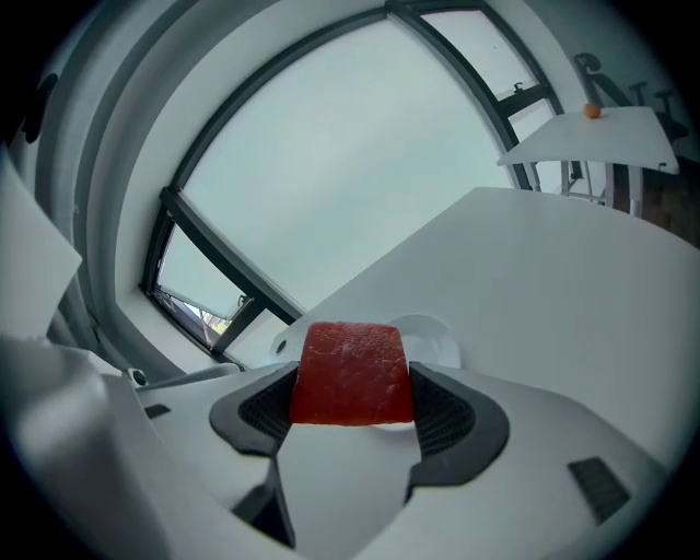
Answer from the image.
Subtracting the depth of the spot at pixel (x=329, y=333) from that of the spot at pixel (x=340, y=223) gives 66.8 centimetres.
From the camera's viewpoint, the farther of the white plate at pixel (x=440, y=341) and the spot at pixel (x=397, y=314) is the spot at pixel (x=397, y=314).
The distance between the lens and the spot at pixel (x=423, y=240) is 38.7 centimetres.
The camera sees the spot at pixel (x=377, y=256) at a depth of 85.4 centimetres.
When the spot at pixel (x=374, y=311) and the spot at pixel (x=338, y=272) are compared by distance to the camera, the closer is the spot at pixel (x=374, y=311).
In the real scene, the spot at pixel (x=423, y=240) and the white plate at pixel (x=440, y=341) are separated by 28.3 centimetres, point to point.
